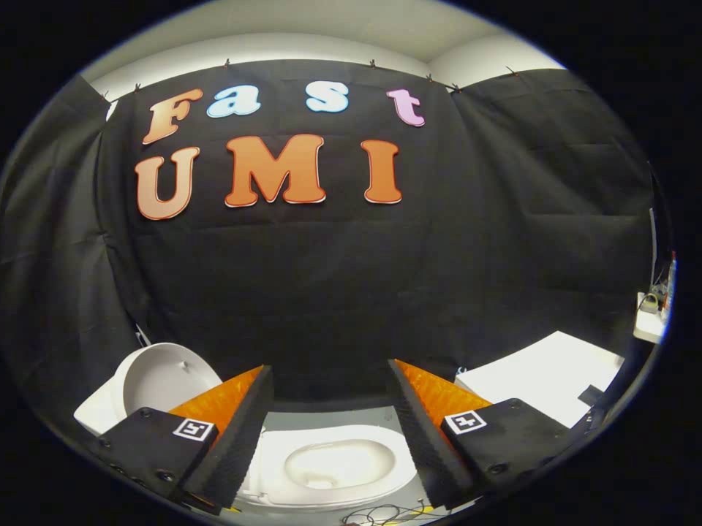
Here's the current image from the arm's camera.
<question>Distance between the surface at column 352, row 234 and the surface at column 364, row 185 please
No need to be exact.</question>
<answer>24 centimeters</answer>
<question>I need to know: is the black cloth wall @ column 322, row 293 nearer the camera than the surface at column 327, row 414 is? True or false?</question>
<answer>True</answer>
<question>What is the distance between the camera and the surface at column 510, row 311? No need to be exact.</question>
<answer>103 centimeters</answer>
